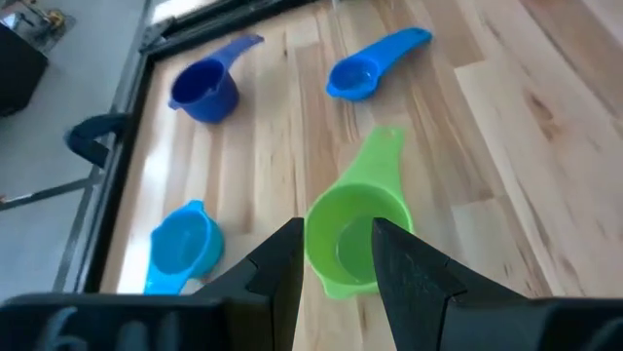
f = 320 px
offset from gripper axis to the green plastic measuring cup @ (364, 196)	2.9 centimetres to the right, then 4.3 centimetres down.
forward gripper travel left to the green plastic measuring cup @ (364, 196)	13.2 centimetres.
